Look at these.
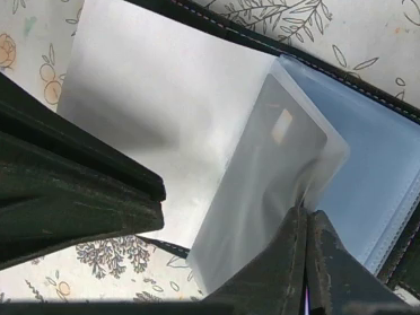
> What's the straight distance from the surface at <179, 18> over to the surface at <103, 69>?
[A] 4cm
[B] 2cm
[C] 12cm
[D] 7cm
A
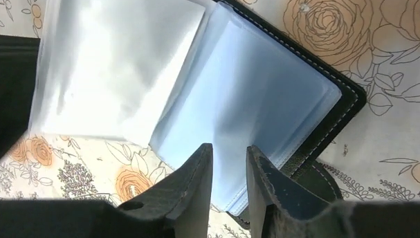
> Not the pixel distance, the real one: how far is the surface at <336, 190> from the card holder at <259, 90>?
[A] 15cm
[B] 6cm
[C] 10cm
B
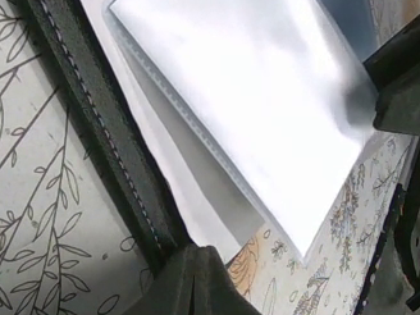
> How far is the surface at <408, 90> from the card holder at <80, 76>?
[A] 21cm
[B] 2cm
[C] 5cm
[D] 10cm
D
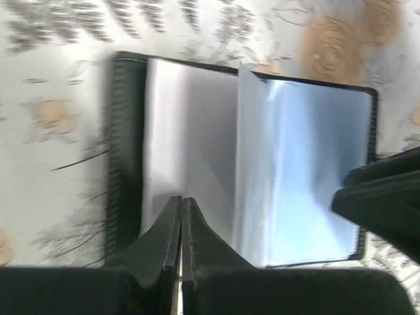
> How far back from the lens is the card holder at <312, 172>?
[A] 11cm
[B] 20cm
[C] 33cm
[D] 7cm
B
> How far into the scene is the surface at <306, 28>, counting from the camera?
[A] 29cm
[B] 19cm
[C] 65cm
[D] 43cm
B
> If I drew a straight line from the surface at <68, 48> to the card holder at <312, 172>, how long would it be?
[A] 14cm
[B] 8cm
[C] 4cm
A
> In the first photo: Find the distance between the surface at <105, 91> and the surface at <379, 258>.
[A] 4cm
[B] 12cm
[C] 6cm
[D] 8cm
B
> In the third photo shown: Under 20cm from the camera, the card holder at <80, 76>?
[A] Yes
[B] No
A
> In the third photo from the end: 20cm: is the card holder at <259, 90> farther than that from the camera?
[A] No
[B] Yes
A
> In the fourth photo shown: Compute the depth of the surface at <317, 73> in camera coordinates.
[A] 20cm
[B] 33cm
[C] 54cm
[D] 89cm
A
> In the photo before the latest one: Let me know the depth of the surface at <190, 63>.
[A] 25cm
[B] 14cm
B
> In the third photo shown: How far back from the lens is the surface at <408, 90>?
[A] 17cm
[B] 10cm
A
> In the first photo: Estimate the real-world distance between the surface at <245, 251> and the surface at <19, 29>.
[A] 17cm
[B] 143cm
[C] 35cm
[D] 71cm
A
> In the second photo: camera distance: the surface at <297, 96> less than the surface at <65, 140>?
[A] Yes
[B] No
A
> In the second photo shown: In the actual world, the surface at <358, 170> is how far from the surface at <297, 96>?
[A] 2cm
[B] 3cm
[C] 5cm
C
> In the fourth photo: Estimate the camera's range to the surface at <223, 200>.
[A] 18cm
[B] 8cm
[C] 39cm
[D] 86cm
A
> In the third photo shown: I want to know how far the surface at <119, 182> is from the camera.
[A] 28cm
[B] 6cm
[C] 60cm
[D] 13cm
D
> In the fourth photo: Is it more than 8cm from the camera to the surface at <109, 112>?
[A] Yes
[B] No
A
